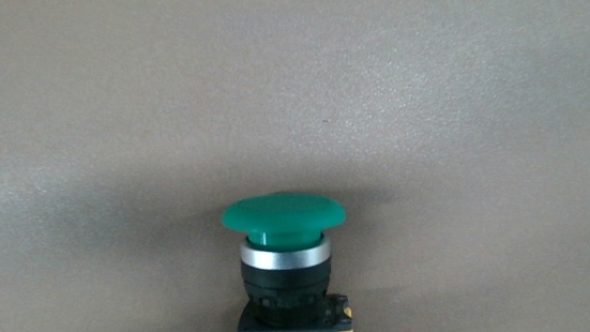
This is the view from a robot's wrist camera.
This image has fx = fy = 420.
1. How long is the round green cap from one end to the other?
~3.9 cm
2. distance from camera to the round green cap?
~13.0 cm
